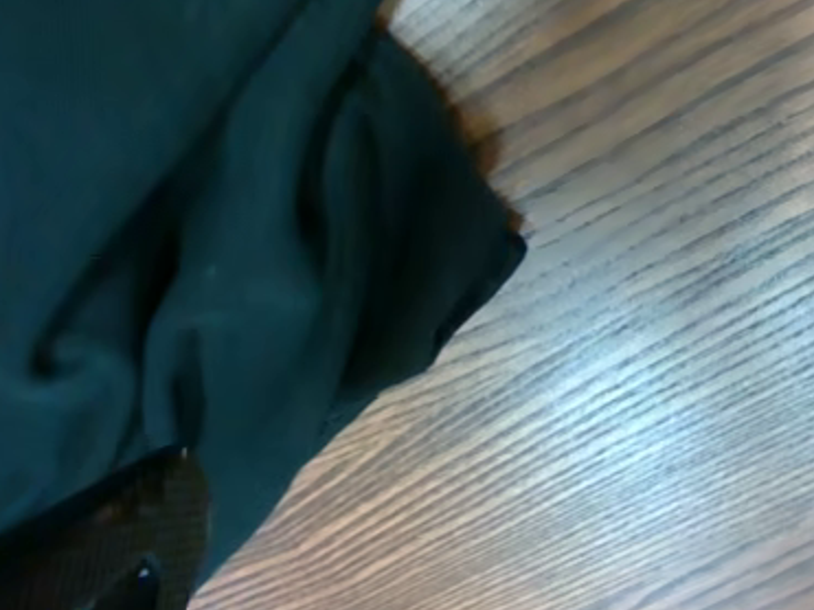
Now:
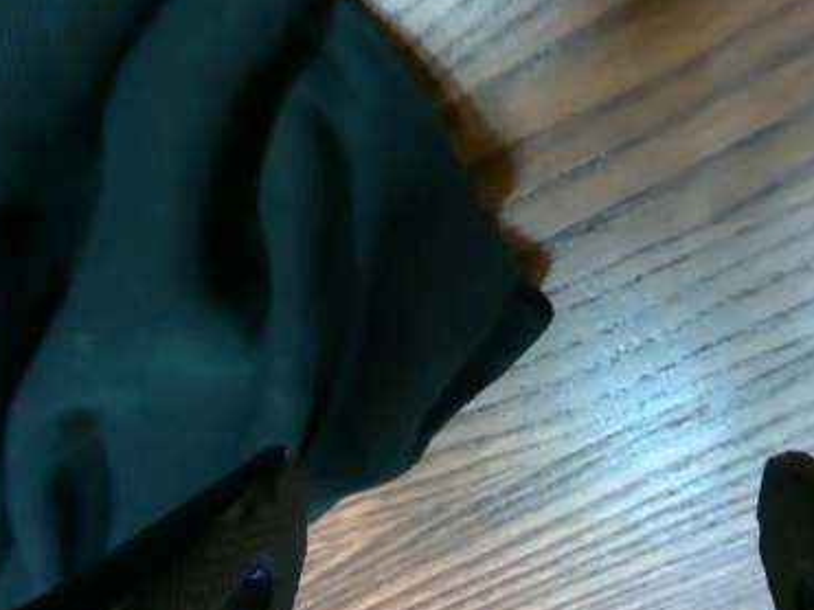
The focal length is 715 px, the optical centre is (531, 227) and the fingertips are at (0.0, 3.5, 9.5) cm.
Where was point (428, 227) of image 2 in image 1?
[439, 190]
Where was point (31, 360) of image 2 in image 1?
[166, 290]
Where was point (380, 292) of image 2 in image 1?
[405, 238]
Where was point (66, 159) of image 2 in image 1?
[200, 147]
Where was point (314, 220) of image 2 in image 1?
[361, 189]
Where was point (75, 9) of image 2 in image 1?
[224, 51]
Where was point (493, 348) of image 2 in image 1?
[485, 277]
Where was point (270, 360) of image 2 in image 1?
[329, 289]
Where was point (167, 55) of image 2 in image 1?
[277, 79]
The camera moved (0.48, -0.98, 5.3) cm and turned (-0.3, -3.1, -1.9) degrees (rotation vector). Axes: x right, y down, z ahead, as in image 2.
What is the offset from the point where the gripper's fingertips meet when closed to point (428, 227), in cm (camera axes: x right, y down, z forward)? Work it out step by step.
In image 1: (439, 190)
Lens distortion: small
Corrected for the turn = (439, 190) rotated by (0.3, 3.1, 1.9) degrees = (479, 184)
Parallax in x = 479 - 428 = 51 px
Pixels from centre = 479 - 531 = -52 px
Depth = (focal length · move right - pixels from centre · move ahead) / parallax = (715 · 0.48 - (-52) · 5.3) / 51 = (343.2 - (-275.6)) / 51 = 618.8 / 51 = 12.1 cm
Right of the camera = (x - centre x) · depth / focal length = (428 - 531) · 12.1 / 715 = -1.7 cm
Down from the camera = (y - centre y) · depth / focal length = (227 - 227) · 12.1 / 715 = 0.0 cm
From the fingertips = (right, down, depth) - fingertips = (-1.7, 0.0, 12.1) - (0.0, 3.5, 9.5) = (-1.7, -3.5, 2.6) cm
Between the fingers? no
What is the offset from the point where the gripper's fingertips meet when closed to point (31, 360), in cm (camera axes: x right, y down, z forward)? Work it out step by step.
In image 1: (166, 290)
Lens distortion: small
Corrected for the turn = (166, 290) rotated by (0.3, 3.1, 1.9) degrees = (212, 273)
Parallax in x = 212 - 31 = 181 px
Pixels from centre = 212 - 531 = -319 px
Depth = (focal length · move right - pixels from centre · move ahead) / parallax = (715 · 0.48 - (-319) · 5.3) / 181 = (343.2 - (-1690.7)) / 181 = 2033.9 / 181 = 11.2 cm
Right of the camera = (x - centre x) · depth / focal length = (31 - 531) · 11.2 / 715 = -7.8 cm
Down from the camera = (y - centre y) · depth / focal length = (360 - 227) · 11.2 / 715 = 2.1 cm
From the fingertips = (right, down, depth) - fingertips = (-7.8, 2.1, 11.2) - (0.0, 3.5, 9.5) = (-7.8, -1.4, 1.7) cm
Between the fingers? no
